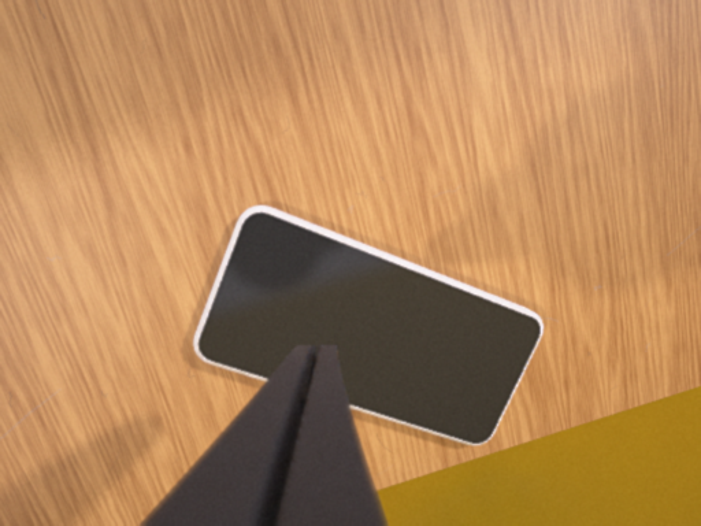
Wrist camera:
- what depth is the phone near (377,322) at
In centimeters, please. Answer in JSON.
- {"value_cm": 19.6}
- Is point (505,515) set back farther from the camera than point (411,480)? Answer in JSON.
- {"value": false}
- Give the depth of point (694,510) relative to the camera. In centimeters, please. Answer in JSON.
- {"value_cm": 17.2}
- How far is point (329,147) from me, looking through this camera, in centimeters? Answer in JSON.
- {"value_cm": 18.7}
